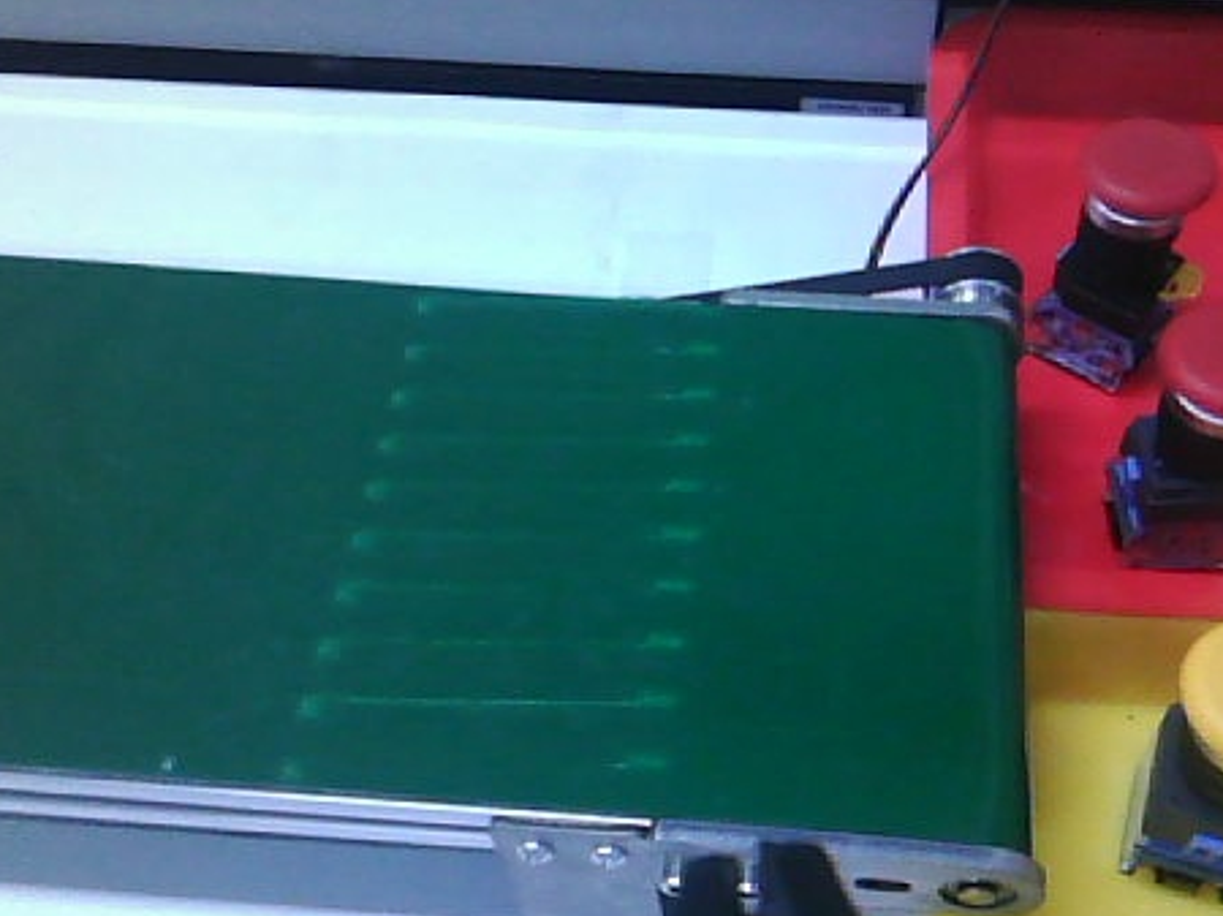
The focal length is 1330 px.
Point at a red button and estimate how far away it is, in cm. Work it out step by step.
Position in the image: (1148, 167)
Endpoints: (1085, 168), (1216, 168)
Span in pixels = 1216 − 1085 = 131 px
True span ≈ 3.6 cm
Depth = focal length × true span ÷ span in pixels = 1330 × 3.6 ÷ 131 = 36.5 cm
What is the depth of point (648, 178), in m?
0.488
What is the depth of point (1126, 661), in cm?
35.9
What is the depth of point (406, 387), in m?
0.340
